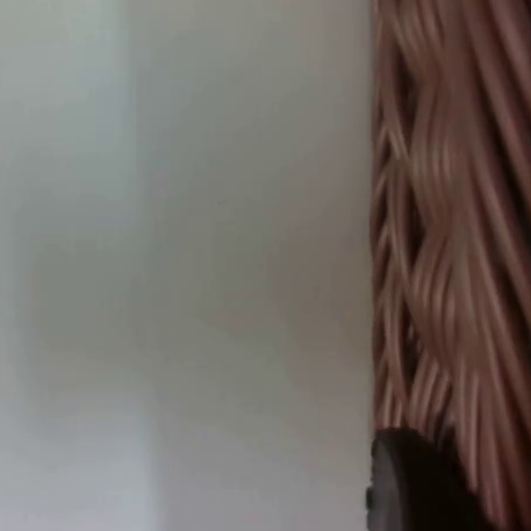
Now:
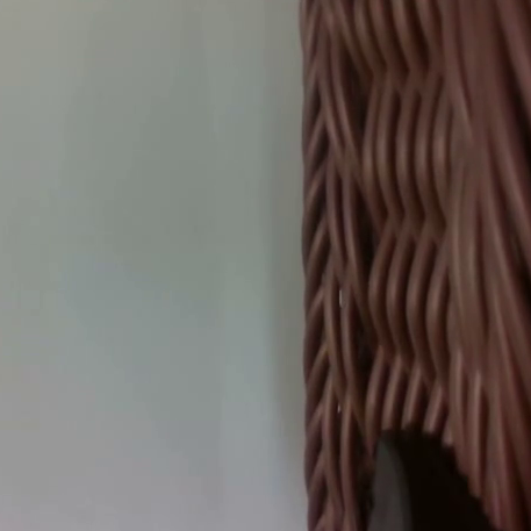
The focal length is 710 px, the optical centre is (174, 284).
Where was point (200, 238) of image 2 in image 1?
out of view
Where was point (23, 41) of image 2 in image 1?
[297, 460]
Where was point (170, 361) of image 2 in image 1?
out of view
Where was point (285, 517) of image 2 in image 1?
out of view
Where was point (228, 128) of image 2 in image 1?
out of view
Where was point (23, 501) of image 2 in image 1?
out of view
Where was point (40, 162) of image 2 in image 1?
out of view
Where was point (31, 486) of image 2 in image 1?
out of view
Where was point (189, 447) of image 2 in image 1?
out of view
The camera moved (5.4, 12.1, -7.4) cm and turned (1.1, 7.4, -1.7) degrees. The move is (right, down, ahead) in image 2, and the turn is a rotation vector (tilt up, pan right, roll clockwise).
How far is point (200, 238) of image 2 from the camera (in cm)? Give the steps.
In image 1: out of view, so can't triangulate
Estimated depth ≈ 26.2 cm
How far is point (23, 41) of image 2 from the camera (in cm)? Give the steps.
In image 1: (297, 460)
Lens distortion: small
Without the rotation = (297, 460) rotated by (-1.1, -7.4, 1.7) degrees = (199, 474)
Shift in y = 474 − 41 = 433 px
Pixels from centre = 474 − 284 = 190 px
Depth = (focal length × move down − pixels from centre × move ahead) ÷ shift = (710 × 12.1 − 190 × (-7.4)) ÷ 433 = (8591 − (-1406)) ÷ 433 = 9997 ÷ 433 = 23.1 cm
